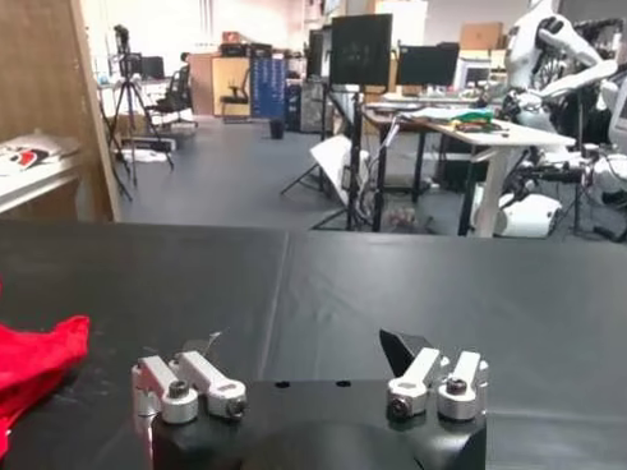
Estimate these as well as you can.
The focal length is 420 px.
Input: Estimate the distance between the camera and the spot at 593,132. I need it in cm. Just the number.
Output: 283.5
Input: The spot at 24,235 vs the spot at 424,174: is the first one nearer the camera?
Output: Yes.
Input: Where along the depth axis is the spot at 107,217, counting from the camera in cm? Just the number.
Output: 118.3
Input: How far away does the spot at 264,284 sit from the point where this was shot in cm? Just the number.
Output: 50.0
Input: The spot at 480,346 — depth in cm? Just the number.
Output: 40.8
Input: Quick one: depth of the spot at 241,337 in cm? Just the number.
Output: 40.4
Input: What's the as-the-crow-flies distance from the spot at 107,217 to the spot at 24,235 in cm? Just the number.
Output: 60.1
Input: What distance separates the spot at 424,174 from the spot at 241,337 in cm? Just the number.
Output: 378.4
